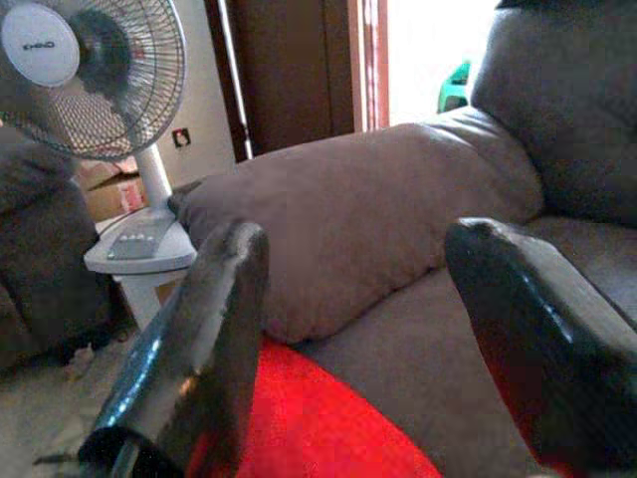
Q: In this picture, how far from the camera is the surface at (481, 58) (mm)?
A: I'd estimate 779mm.
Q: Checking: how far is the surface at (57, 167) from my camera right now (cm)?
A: Looks like 90.1cm.
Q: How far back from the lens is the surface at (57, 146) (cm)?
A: Roughly 71.1cm from the viewpoint.
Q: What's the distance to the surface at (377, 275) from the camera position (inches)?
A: Its depth is about 18.9in.
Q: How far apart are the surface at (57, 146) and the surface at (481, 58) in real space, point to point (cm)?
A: approx 80.6cm
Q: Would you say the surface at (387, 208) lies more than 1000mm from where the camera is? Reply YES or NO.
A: NO
